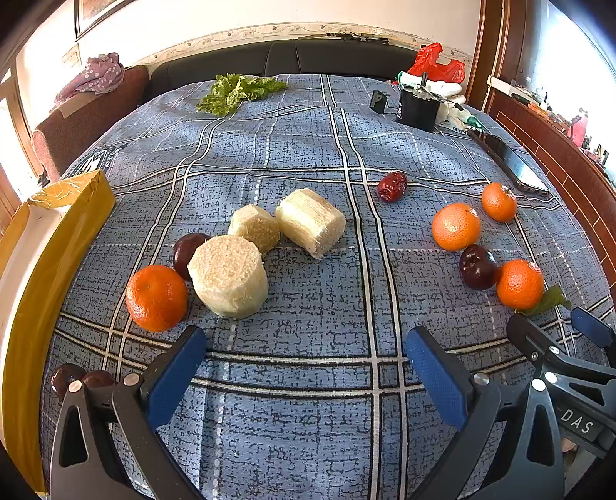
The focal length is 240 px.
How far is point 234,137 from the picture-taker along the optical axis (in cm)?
22.6

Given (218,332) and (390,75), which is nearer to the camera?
(218,332)

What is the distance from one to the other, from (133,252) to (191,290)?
0.226 feet

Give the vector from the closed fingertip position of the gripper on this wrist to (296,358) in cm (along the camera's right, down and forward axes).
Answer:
(-0.5, 1.3, -2.4)

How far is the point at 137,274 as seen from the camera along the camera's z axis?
0.329 feet

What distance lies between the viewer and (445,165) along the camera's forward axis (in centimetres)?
20.3

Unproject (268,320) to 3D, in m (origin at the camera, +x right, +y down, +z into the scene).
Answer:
(-0.020, 0.031, 0.117)

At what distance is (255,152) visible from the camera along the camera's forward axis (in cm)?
21.2

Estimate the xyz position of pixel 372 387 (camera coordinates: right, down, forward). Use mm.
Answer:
(31, 61, 97)

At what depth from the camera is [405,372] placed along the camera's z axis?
101mm

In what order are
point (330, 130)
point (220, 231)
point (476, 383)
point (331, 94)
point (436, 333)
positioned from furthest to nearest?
point (331, 94) → point (330, 130) → point (220, 231) → point (436, 333) → point (476, 383)

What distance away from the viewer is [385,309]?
121 millimetres

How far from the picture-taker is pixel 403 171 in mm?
196

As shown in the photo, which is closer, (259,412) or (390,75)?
(259,412)

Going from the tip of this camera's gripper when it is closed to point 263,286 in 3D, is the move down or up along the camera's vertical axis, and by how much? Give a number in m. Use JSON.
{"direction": "up", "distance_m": 0.021}

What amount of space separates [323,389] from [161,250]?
138 millimetres

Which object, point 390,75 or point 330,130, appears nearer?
point 330,130

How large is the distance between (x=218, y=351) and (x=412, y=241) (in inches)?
5.38

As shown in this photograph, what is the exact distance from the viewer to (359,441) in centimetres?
8.1

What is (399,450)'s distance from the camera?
77mm

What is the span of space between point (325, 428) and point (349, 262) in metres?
0.093

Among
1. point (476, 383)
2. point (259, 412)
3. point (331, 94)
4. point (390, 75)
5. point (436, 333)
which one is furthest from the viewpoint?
point (390, 75)

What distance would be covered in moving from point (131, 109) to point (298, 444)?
179.1cm

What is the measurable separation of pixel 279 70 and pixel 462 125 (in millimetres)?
1183

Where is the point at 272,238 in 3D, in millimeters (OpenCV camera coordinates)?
(-20, -12, 138)

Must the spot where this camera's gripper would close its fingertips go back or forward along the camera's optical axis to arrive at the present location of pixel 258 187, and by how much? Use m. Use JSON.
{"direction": "forward", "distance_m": 0.042}

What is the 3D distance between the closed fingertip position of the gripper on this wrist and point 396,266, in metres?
0.063
